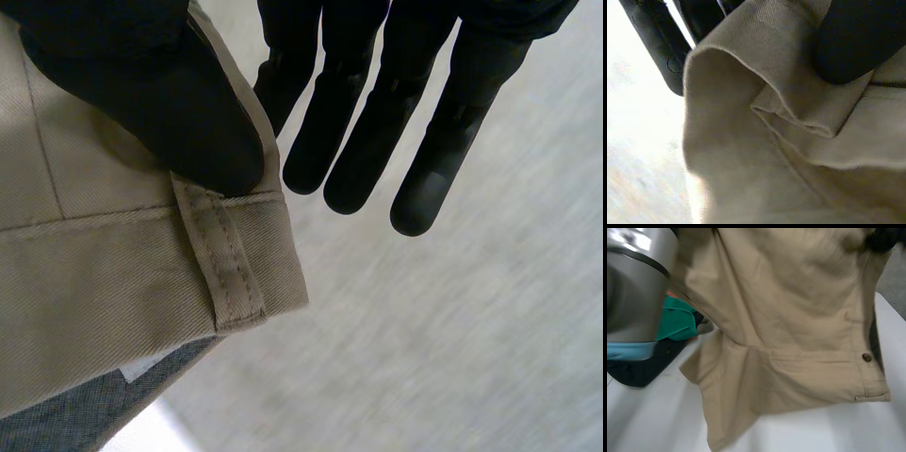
estimated depth of the spot at pixel (x=674, y=109) - 73.5 centimeters
estimated depth of the spot at pixel (x=623, y=33) - 83.3 centimeters
estimated depth of the spot at pixel (x=657, y=188) - 66.8 centimeters
estimated depth of the spot at pixel (x=616, y=111) - 74.5 centimeters
estimated depth of the spot at pixel (x=658, y=222) - 64.1 centimeters
